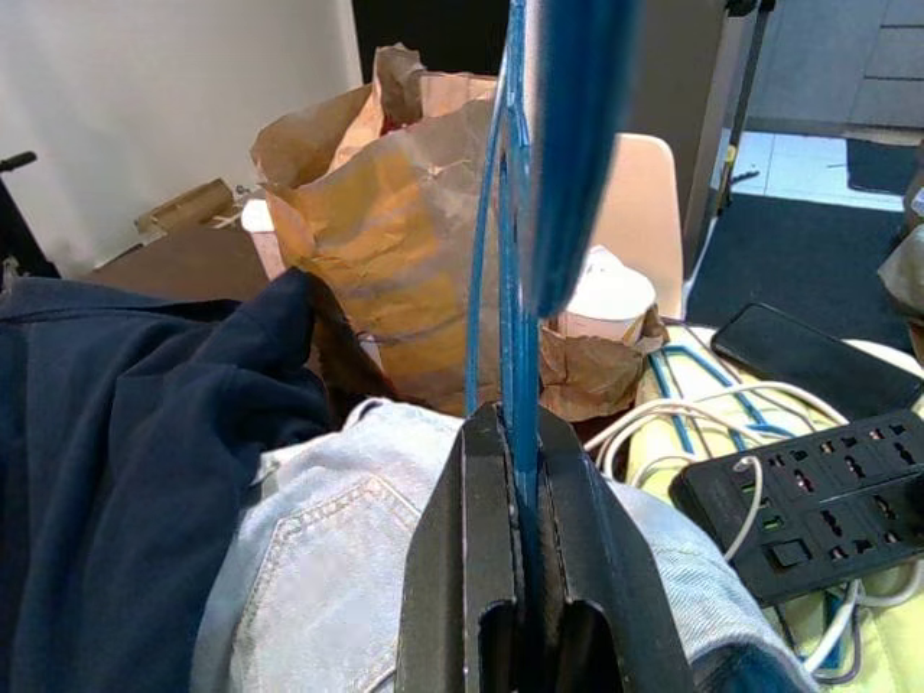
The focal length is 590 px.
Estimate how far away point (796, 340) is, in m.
0.554
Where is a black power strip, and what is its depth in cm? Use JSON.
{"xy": [842, 504], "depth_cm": 34.6}
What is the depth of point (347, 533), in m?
0.218
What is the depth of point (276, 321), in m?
0.418
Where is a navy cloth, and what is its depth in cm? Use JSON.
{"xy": [142, 404], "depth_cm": 30.8}
